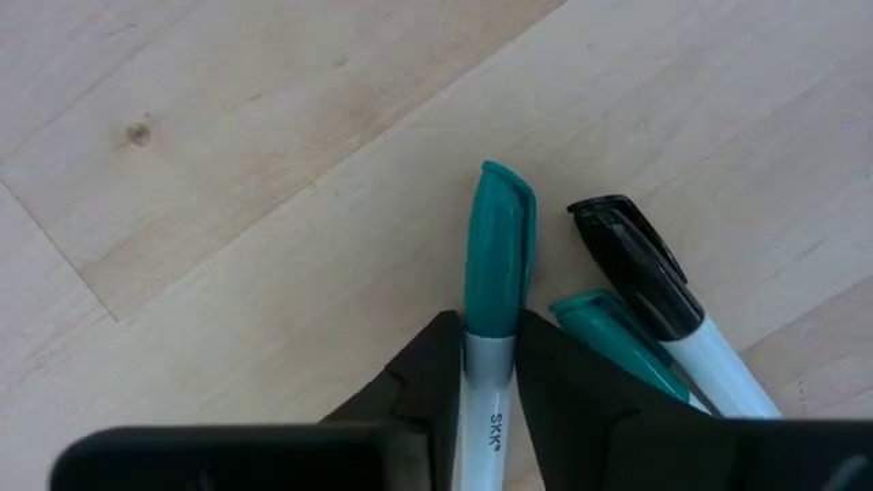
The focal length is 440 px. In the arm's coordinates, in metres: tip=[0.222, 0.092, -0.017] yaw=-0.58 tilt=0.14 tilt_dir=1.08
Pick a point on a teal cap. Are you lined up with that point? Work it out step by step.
Teal cap: at (501, 240)
Where the gripper would land: (480, 326)
Error right in the picture ≈ 0.004 m
Error up in the picture ≈ 0.024 m
Picture right, in the arm's axes = (cos(yaw), sin(yaw)) = (cos(-0.58), sin(-0.58)) = (0.836, -0.548)
Picture up, in the arm's axes = (-sin(yaw), cos(yaw)) = (0.548, 0.836)
Move = error right × picture right + error up × picture up = 0.004 × (0.836, -0.548) + 0.024 × (0.548, 0.836) = (0.016, 0.018) m
Target = tip + move = (0.222, 0.092) + (0.016, 0.018) = (0.238, 0.110) m
Distance to move = √(0.016² + 0.018²) = 0.024 m
Lined up (within 0.02 m)? 0.024 ≥ 0.02, so no
